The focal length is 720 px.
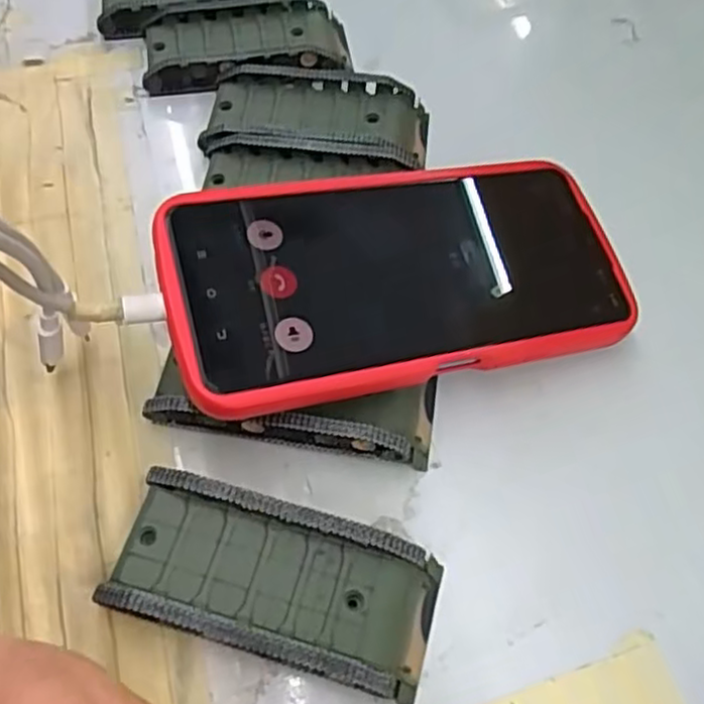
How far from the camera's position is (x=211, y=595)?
21.2 cm

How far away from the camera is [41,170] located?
0.304m

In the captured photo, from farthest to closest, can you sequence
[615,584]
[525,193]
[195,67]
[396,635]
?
[195,67]
[525,193]
[615,584]
[396,635]

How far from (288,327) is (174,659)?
0.107m

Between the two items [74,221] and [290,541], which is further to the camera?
[74,221]

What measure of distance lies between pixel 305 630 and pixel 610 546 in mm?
108

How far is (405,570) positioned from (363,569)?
0.043 ft

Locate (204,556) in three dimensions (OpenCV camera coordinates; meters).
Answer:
(-0.045, 0.062, 0.217)

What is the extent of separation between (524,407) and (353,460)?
0.068m

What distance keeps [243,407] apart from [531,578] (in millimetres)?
109

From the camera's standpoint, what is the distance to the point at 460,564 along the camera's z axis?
0.773ft

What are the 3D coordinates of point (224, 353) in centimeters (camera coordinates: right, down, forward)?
(-4.0, 0.0, 22.4)

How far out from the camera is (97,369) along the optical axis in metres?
0.256

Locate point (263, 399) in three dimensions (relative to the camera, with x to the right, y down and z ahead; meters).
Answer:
(-0.027, 0.015, 0.220)

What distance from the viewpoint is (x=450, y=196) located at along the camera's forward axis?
0.275m

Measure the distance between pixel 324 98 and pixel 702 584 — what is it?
0.245m

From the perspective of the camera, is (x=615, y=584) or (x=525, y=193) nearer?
(x=615, y=584)

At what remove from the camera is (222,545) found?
22.0 cm

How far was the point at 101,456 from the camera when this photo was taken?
239 millimetres

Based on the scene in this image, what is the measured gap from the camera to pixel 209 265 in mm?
238

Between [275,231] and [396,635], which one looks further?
[275,231]

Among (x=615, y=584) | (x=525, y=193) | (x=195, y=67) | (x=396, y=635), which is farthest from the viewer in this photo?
(x=195, y=67)

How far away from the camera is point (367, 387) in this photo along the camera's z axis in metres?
0.233
